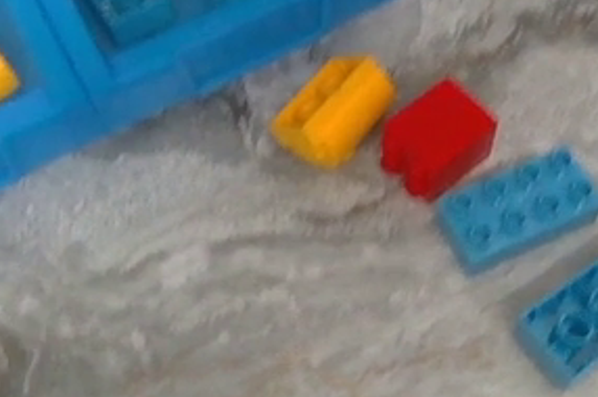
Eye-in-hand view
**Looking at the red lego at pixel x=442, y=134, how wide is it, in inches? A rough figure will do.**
~2 inches.

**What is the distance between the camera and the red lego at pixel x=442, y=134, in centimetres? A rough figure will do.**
~35 centimetres.

